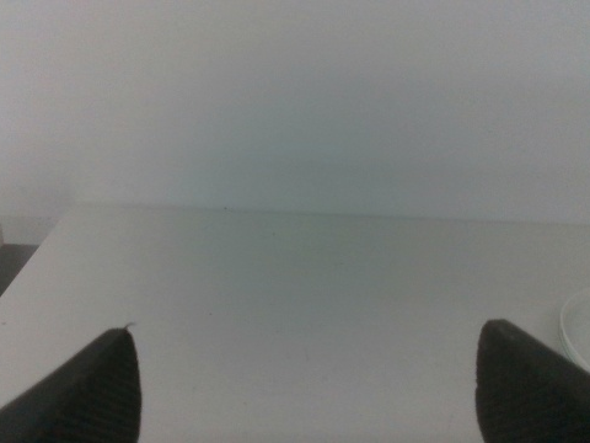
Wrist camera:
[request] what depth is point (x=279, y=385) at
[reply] 39.3 cm.
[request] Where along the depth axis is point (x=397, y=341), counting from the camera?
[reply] 45.0 cm.
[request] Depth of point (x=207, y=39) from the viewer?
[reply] 57.6 cm.
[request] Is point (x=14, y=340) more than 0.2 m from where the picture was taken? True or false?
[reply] True.
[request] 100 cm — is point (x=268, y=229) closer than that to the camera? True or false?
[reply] True.
